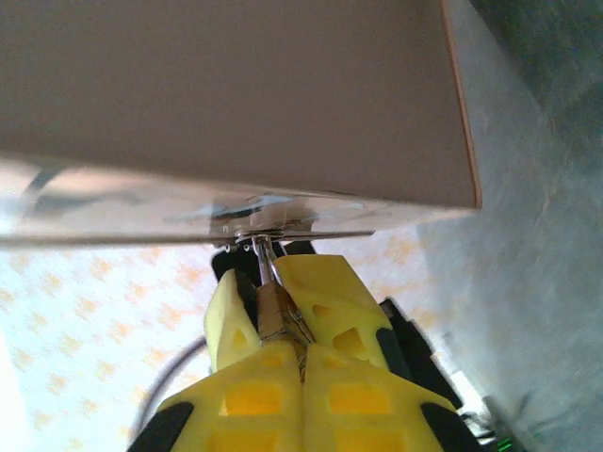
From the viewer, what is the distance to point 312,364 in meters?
0.077

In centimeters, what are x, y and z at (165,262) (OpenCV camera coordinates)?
(-29.6, 8.3, 77.7)

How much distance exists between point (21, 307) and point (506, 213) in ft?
3.228

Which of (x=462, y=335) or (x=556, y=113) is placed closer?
(x=556, y=113)

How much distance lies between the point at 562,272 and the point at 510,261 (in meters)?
0.068

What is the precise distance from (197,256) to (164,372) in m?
0.263

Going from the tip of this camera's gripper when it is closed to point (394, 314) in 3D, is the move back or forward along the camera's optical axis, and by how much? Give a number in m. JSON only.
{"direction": "forward", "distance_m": 0.089}

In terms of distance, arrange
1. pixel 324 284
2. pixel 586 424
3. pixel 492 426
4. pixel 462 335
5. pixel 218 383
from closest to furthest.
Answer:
pixel 218 383 → pixel 324 284 → pixel 586 424 → pixel 492 426 → pixel 462 335

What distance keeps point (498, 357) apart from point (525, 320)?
12.4cm

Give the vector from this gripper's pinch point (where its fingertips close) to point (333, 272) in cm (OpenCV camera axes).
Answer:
(0.9, -1.9, 3.0)

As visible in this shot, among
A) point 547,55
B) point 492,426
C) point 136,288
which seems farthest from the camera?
point 136,288

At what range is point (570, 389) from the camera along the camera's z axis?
0.236 meters

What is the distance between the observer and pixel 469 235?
13.62 inches

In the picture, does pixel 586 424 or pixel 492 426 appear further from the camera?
pixel 492 426

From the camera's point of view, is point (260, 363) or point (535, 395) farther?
point (535, 395)

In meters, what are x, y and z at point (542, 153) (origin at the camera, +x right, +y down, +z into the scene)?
(0.119, -0.035, 0.183)

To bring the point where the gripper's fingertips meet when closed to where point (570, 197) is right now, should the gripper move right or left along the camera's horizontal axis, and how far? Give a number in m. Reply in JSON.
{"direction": "right", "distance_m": 0.125}

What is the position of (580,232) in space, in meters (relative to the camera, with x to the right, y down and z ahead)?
(0.130, 0.004, 0.172)

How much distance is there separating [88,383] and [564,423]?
0.890 metres

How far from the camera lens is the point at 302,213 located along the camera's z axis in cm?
12.1

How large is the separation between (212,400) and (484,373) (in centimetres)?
49.1

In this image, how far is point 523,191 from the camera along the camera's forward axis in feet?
0.707

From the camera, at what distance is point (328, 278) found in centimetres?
11.9

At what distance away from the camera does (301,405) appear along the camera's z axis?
6.5 centimetres

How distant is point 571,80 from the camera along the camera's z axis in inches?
5.78

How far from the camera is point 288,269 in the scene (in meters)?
0.113

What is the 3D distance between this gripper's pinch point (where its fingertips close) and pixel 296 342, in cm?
0.5
